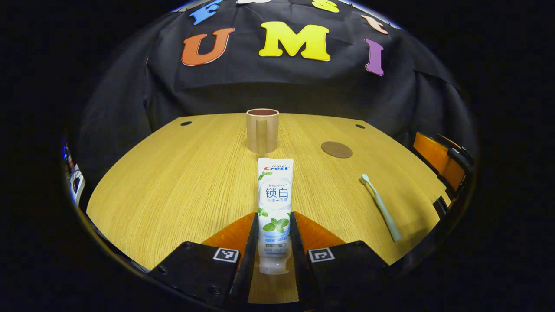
**Ranking the round brown coaster at (336, 149) and the wooden table at (173, 182) by distance from the camera, which comes out farther? Use a full sentence.**
Comparing how far the round brown coaster at (336, 149) and the wooden table at (173, 182) are from the camera, the farther is the round brown coaster.

**What's the distance to the tan cup at (262, 130) from the camera position? Use inches. Use a full sentence.**
The tan cup at (262, 130) lies at roughly 10.9 inches from the camera.

**Which object has the greater depth, the white toothpaste tube at (275, 203) or the pale toothbrush at (381, 208)? Use a full sentence.**
For the white toothpaste tube at (275, 203) versus the pale toothbrush at (381, 208), the deeper object is the pale toothbrush.

**Can you measure the surface at (207, 221) to the pale toothbrush at (381, 208)? Use inches. Use a full sentence.**
The actual distance between the surface at (207, 221) and the pale toothbrush at (381, 208) is close to 11.2 inches.

**Ranking the surface at (213, 230) and the surface at (221, 190) by distance from the camera, which comes out farther? Use a full sentence.**
Between the surface at (213, 230) and the surface at (221, 190), the one lying at greater depth is the surface at (221, 190).

**Need depth of the surface at (364, 189) from the camera. Use inches. Use a full sentence.**
The surface at (364, 189) sits 9.0 inches from the camera.

**How far is the surface at (207, 221) from where the picture was taken? Use inches. Use a full sentence.**
The surface at (207, 221) sits 6.3 inches from the camera.

**The surface at (269, 221): less than 11 inches from camera?**
yes

